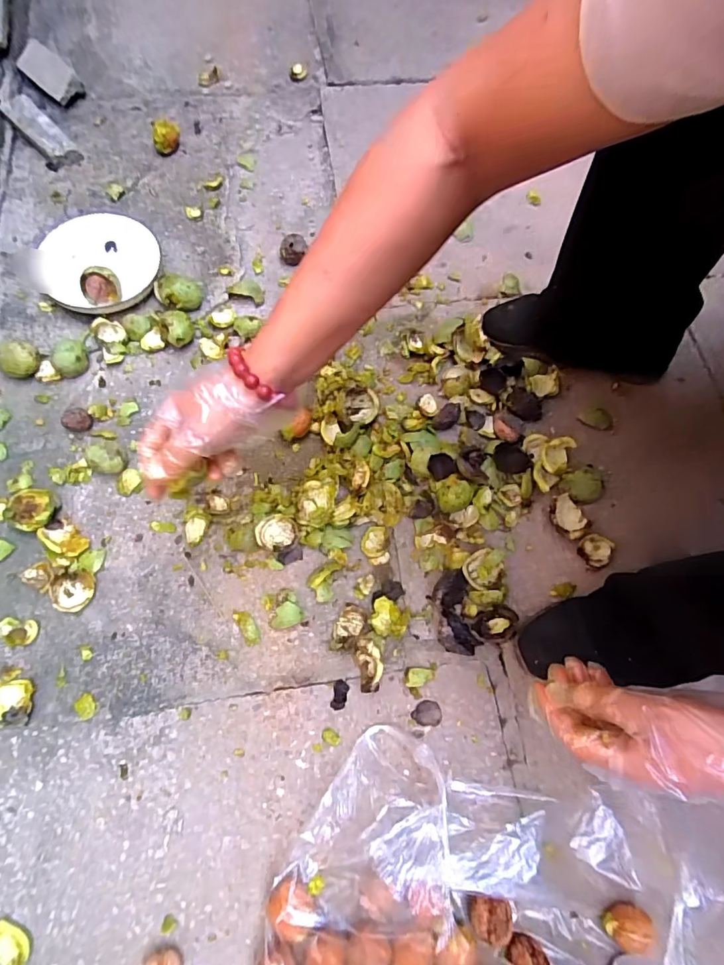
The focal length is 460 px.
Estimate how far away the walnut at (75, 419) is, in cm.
60.4
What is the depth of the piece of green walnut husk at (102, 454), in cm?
57.9
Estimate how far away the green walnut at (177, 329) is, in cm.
65.8
